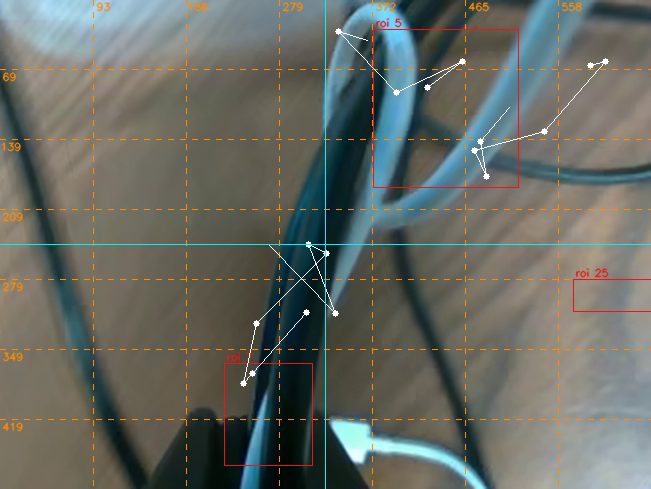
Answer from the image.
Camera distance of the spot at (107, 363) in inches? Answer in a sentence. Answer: The camera is separated from the spot at (107, 363) by 10.5 in.
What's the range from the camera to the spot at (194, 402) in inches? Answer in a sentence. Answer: The spot at (194, 402) has a depth from the camera of 9.9 in.
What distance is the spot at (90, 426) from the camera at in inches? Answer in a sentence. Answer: By my estimate, the spot at (90, 426) is 10.4 in from the camera.
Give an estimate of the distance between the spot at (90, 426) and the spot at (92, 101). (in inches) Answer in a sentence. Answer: As the crow flies, the spot at (90, 426) to the spot at (92, 101) is 6.0 in.
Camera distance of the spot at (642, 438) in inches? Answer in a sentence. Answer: From the viewpoint of this photo, the spot at (642, 438) is 8.0 in away.
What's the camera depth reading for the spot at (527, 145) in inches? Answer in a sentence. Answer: In camera coordinates, the spot at (527, 145) has a depth of 9.1 in.
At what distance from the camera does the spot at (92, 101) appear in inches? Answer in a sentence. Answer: The camera sees the spot at (92, 101) at a depth of 11.8 in.
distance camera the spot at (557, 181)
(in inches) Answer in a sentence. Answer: The distance from the camera to the spot at (557, 181) is 8.9 in.
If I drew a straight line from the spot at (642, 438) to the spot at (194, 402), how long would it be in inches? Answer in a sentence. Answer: As the crow flies, the spot at (642, 438) to the spot at (194, 402) is 6.0 in.
